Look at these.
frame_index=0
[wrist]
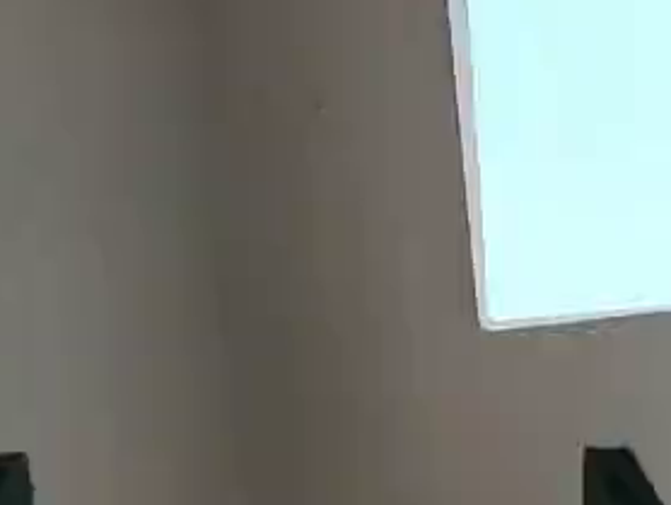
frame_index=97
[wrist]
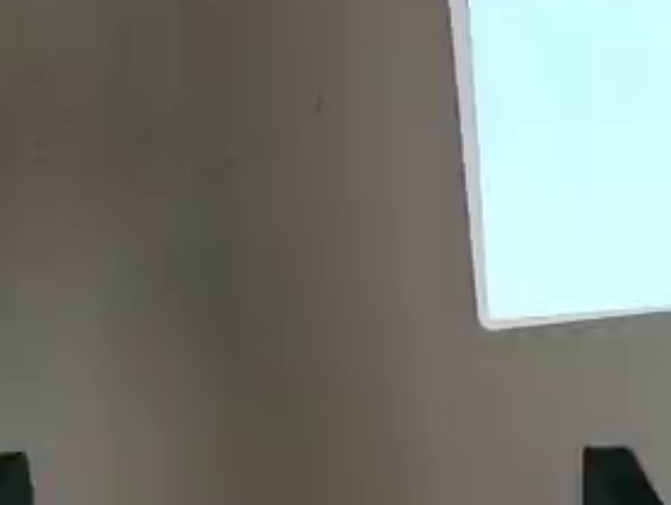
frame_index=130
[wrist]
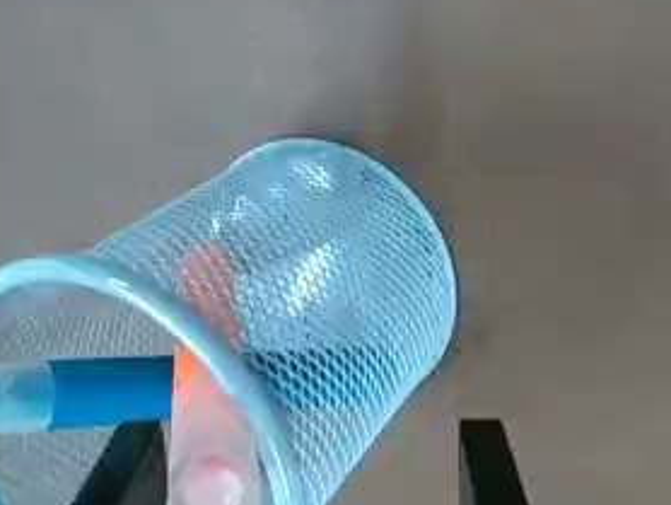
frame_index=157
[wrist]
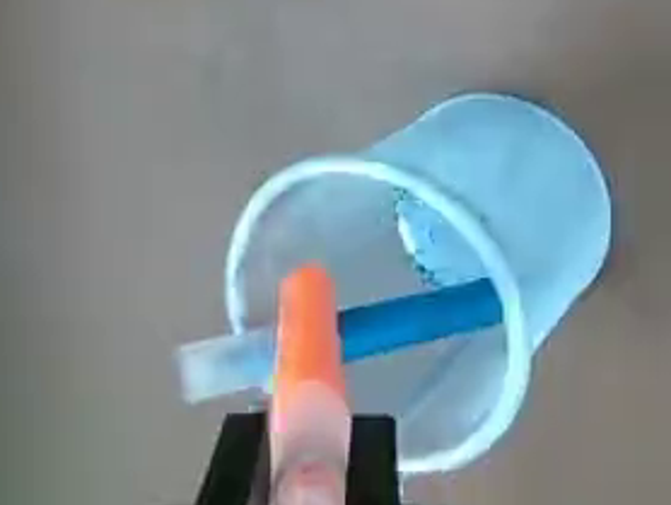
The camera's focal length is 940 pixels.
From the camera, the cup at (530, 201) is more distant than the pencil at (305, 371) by 86 millimeters.
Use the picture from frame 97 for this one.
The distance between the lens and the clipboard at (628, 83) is 598 millimeters.
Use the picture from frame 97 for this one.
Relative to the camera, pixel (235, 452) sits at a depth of 666 millimeters.
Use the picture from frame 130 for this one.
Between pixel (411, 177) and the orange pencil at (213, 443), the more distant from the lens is pixel (411, 177).
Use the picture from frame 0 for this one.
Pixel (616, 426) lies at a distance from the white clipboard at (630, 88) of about 233 millimeters.
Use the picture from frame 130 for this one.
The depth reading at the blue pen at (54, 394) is 199 millimeters.
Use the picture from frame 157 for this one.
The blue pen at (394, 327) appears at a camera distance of 225 millimeters.
